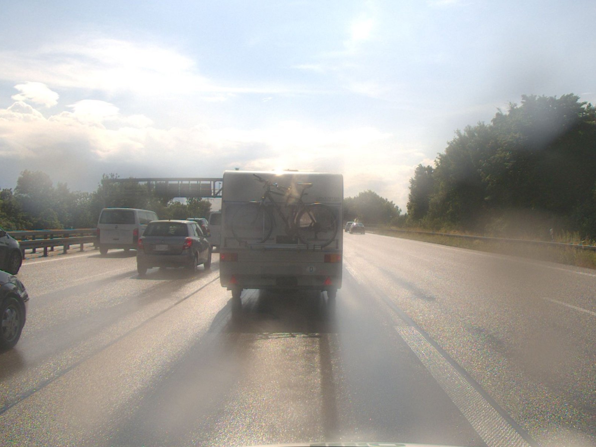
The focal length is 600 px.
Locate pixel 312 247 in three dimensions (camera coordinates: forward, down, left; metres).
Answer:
(9.87, 0.37, -0.24)

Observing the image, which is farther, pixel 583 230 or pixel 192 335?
pixel 583 230

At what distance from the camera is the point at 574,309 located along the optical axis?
10719 mm

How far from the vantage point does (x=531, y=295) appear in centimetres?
1261

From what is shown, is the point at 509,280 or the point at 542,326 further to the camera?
the point at 509,280

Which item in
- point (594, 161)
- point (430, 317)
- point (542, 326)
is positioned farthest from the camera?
point (594, 161)

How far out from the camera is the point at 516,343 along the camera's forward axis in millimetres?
7576

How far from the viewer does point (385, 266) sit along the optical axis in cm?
2048

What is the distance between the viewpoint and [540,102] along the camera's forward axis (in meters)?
34.6

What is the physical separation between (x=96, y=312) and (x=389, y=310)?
4.93 meters

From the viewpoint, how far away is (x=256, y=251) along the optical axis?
10262 millimetres

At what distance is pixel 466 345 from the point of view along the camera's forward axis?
736 cm

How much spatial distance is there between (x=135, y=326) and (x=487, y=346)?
4.83 m

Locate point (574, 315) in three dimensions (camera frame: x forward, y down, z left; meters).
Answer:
(9.93, 1.48, -4.66)

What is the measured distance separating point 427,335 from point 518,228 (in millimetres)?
33745

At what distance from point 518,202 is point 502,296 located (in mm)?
32647

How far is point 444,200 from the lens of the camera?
64.0m

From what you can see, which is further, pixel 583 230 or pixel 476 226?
pixel 476 226

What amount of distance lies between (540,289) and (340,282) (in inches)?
237

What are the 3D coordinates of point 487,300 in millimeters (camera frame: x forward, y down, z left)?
(11934, 1465, -3800)

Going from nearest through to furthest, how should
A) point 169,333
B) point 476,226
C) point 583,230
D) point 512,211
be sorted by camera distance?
point 169,333 → point 583,230 → point 512,211 → point 476,226

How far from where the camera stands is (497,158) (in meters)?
39.5

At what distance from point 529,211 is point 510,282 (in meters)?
26.7
